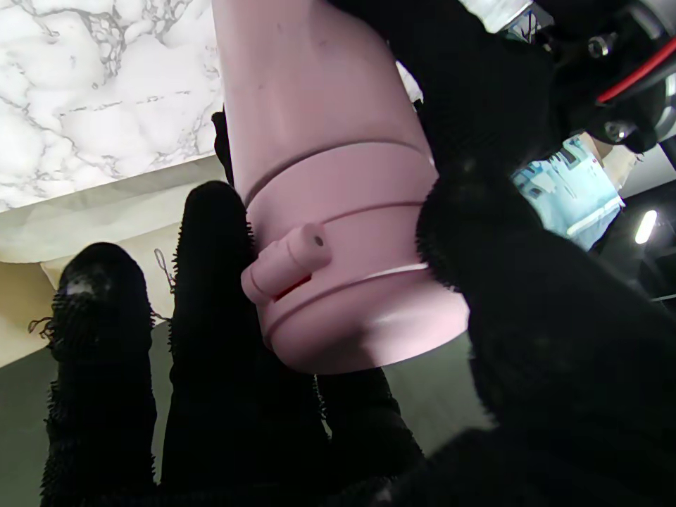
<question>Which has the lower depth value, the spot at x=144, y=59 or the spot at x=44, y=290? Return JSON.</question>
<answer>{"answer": "spot at x=144, y=59"}</answer>
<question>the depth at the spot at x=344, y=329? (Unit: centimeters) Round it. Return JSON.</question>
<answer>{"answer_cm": 9}</answer>
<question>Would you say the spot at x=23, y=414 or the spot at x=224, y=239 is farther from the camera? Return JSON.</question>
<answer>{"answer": "spot at x=23, y=414"}</answer>
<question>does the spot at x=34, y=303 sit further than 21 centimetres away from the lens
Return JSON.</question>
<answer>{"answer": true}</answer>
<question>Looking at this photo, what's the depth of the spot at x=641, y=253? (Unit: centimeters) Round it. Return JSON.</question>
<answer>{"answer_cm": 415}</answer>
